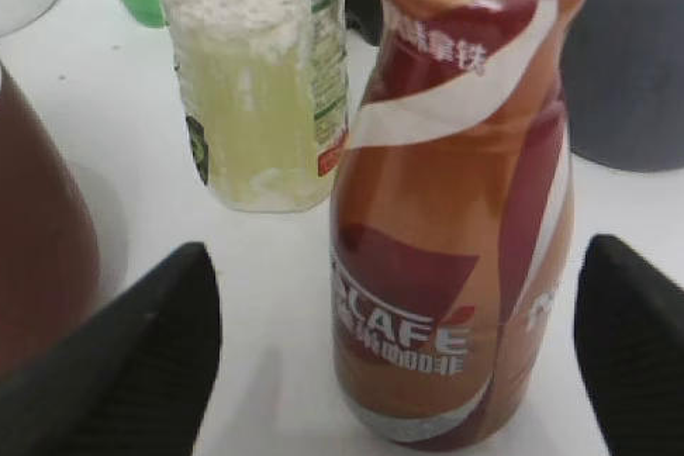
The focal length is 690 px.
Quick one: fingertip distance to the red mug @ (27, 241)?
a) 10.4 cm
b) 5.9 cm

a) 10.4 cm

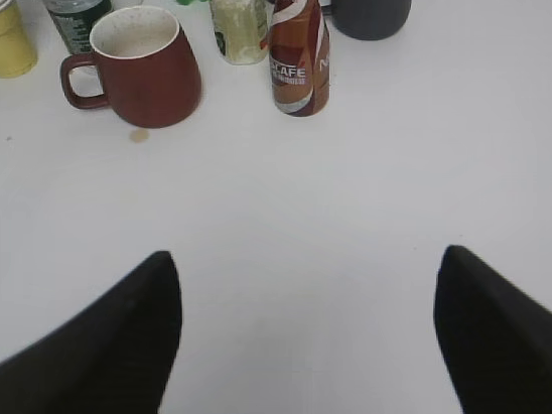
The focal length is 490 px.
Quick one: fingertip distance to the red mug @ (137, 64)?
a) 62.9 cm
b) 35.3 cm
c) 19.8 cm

b) 35.3 cm

